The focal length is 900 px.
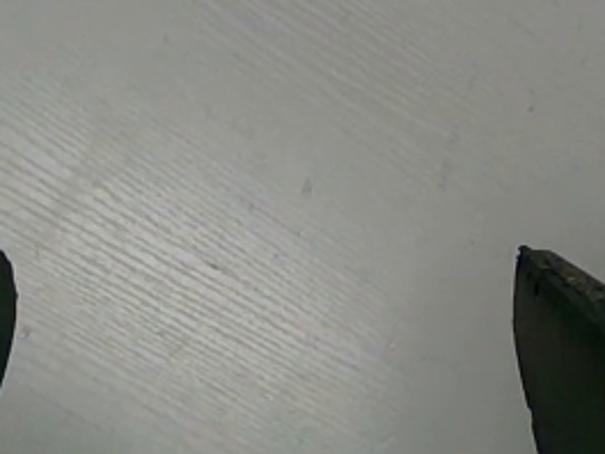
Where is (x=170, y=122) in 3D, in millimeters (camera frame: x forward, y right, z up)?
(356, -52, 42)

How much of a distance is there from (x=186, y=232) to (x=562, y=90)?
19.5 cm

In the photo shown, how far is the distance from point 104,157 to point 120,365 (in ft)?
0.259

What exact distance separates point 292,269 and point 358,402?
0.194ft

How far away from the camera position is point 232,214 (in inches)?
14.14

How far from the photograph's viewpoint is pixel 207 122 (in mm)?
361

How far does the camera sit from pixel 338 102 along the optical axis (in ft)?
1.255

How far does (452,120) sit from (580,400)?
29.6 cm

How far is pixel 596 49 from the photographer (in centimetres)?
43.5

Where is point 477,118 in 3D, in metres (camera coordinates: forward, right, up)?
(0.406, 0.079, 0.050)

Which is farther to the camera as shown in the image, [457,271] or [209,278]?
[457,271]

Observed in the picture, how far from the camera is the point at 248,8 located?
375 mm

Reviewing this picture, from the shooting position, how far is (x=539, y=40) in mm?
424

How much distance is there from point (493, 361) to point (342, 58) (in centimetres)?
14.5

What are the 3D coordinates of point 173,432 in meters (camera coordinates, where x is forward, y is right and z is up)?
(0.338, -0.048, -0.076)

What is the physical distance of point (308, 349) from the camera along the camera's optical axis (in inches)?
14.22

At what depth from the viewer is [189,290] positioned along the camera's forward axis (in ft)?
1.143

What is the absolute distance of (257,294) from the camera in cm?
35.8

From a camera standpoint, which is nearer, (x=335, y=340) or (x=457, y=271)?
(x=335, y=340)

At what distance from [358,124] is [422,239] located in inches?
2.21
